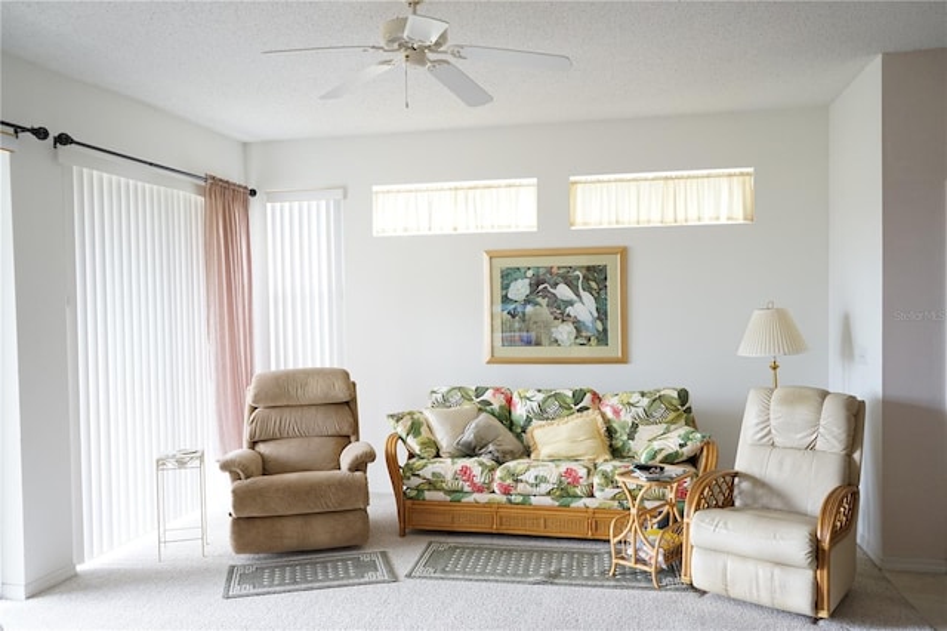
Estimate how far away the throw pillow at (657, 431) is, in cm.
477.0
